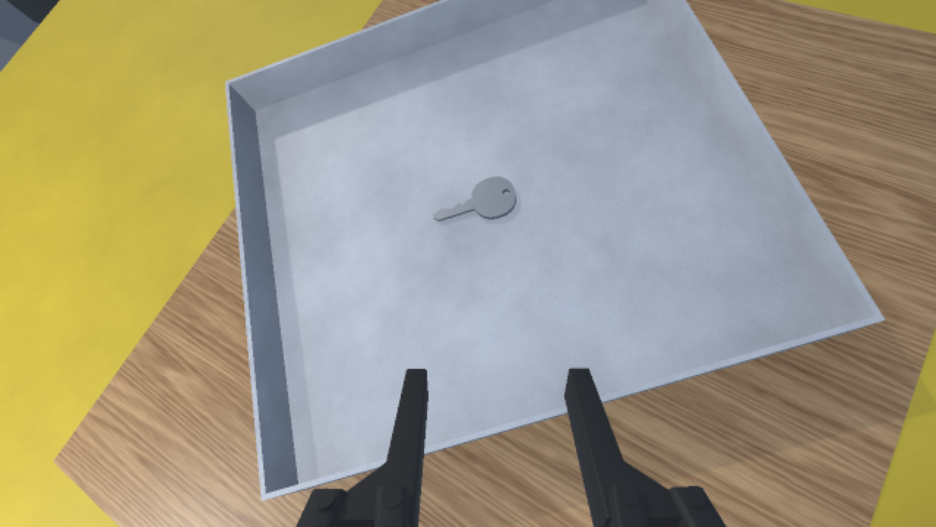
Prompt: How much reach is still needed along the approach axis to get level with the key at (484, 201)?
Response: 131 millimetres

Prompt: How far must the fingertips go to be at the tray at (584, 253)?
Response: 114 millimetres

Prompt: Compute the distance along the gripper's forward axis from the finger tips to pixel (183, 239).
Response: 154 millimetres

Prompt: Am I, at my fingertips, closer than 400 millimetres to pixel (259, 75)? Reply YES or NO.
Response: YES

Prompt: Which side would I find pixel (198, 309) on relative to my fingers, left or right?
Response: Left

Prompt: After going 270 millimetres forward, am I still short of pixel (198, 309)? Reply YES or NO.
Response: NO

